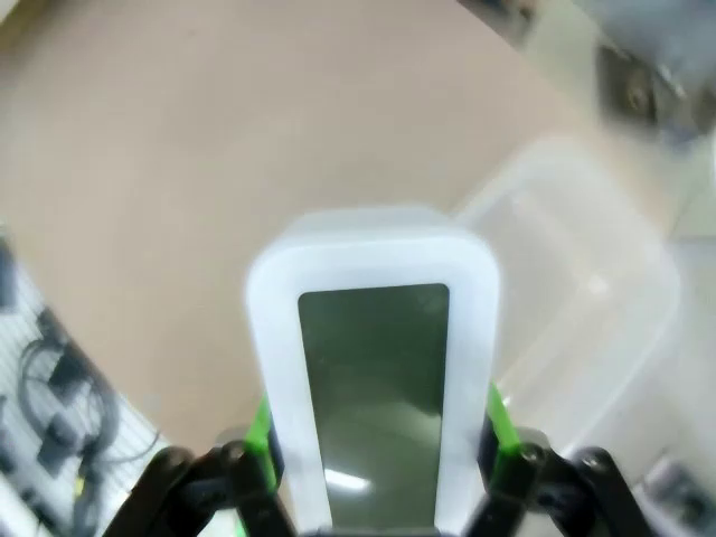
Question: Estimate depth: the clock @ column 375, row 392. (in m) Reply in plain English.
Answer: Measured from the camera, the clock @ column 375, row 392 is 0.107 meters away.

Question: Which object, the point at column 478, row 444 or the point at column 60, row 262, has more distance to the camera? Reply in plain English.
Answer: Between the point at column 478, row 444 and the point at column 60, row 262, the more distant from the lens is the point at column 60, row 262.

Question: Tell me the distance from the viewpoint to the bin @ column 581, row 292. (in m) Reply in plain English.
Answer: The camera sees the bin @ column 581, row 292 at a depth of 0.385 meters.

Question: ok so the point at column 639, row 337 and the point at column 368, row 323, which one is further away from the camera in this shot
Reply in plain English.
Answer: Given the point at column 639, row 337 and the point at column 368, row 323, the farther one from the lens is the point at column 639, row 337.

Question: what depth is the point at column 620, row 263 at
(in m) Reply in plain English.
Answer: From the lens, the point at column 620, row 263 is about 0.380 meters away.

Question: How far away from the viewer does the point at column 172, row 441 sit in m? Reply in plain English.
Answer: The point at column 172, row 441 has a depth from the camera of 0.410 meters.

